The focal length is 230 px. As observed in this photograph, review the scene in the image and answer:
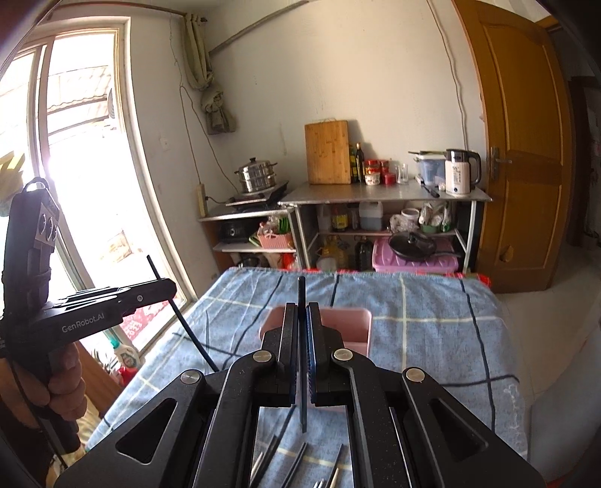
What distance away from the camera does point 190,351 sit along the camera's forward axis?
45.2cm

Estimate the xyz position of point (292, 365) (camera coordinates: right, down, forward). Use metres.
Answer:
(-0.002, 0.041, 0.077)

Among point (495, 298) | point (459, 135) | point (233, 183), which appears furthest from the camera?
point (233, 183)

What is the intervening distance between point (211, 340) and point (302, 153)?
4.792ft

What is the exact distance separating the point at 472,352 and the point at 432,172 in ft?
3.792

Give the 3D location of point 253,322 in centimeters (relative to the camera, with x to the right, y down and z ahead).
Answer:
(-10.6, 16.4, 51.7)

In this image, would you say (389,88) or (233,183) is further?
(233,183)

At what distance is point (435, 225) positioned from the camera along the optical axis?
1325 mm

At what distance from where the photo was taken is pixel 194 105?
1.339 metres

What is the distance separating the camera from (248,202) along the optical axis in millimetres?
1388

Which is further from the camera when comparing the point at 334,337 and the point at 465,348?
the point at 465,348

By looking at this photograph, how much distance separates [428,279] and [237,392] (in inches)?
22.70

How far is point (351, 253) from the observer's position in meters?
1.745

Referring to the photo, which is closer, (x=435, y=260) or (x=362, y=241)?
(x=435, y=260)

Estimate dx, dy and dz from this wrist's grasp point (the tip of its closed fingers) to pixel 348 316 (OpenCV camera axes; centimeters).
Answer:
(6.8, 5.4, 18.5)

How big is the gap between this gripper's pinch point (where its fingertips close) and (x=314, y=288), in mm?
461

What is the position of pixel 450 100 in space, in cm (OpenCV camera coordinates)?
(99.0, -99.5, 101.8)

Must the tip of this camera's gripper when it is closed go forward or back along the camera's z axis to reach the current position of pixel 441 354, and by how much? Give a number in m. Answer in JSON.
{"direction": "forward", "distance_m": 0.201}

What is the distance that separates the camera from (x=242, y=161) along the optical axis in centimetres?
175.1

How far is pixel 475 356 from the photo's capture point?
29.6 cm

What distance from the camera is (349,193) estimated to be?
1277 millimetres

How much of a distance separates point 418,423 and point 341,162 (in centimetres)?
156.9

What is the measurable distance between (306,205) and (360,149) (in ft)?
1.742

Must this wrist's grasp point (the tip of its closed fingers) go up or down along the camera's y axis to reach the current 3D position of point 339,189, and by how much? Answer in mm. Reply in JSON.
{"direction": "up", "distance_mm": 423}

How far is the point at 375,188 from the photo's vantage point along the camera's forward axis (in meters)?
1.284

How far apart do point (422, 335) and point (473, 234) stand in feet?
3.196

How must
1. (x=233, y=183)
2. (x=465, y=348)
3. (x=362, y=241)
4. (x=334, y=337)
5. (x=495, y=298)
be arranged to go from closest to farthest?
(x=334, y=337) < (x=465, y=348) < (x=495, y=298) < (x=362, y=241) < (x=233, y=183)
